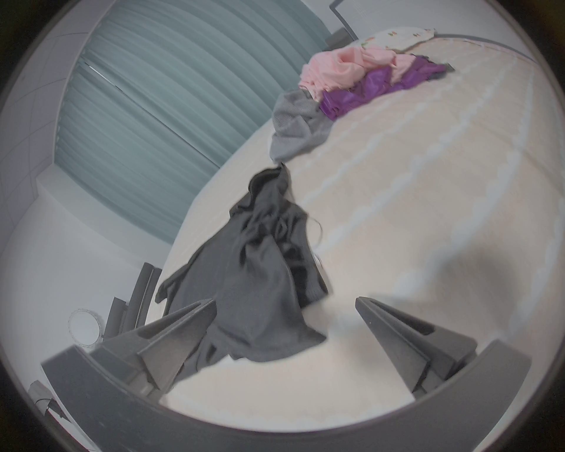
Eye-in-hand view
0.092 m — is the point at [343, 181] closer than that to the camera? no
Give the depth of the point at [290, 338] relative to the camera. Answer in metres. 0.111 m
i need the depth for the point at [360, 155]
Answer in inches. 7.1 in
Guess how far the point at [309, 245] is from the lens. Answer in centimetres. 16.2 cm
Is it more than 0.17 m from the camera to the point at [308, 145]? yes
